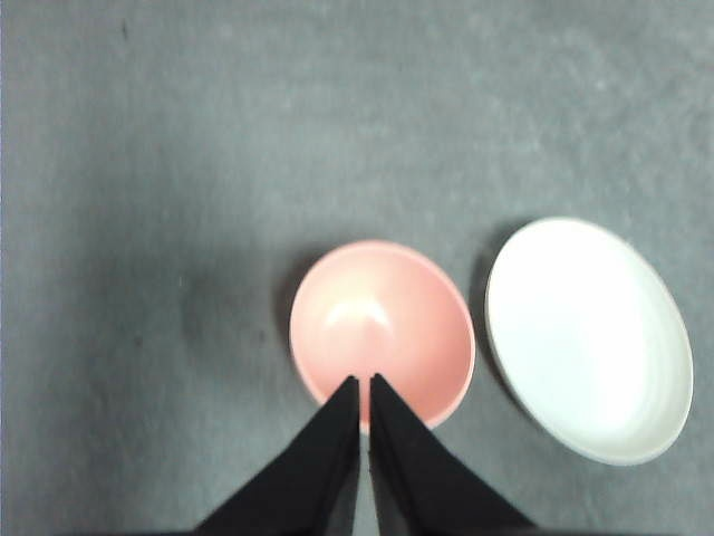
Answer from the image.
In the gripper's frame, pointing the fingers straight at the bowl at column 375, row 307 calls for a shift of 0.2 inches to the right and 3.2 inches down.
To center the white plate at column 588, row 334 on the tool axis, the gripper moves 7.4 inches to the right and 5.2 inches down.
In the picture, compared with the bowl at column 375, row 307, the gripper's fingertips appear lower.
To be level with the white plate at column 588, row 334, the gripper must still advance 11.0 inches.
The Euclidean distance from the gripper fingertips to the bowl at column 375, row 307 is 9.4 inches.
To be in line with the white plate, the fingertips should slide 7.4 inches to the right.
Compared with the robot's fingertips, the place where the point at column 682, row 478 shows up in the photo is lower.
